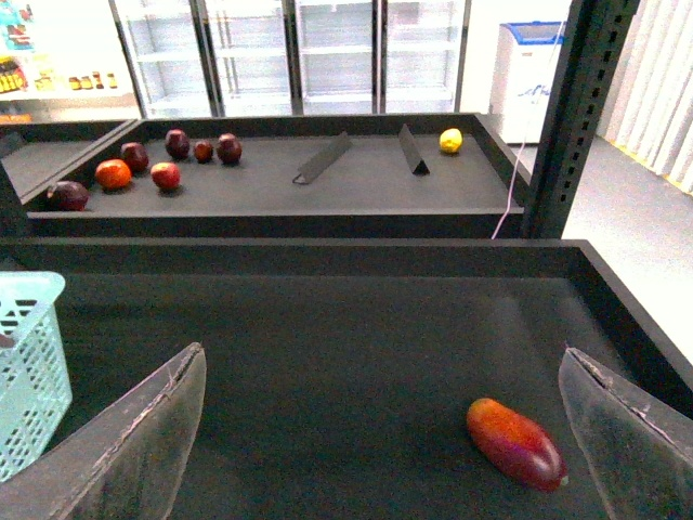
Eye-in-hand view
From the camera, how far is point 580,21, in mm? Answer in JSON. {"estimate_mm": 614}
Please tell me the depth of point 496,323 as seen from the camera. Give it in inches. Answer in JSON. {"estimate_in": 27.8}
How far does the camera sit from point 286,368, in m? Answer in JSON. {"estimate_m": 0.630}
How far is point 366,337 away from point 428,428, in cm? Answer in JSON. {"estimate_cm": 18.5}
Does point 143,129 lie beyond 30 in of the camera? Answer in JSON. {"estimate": true}
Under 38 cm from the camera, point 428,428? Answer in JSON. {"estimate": false}
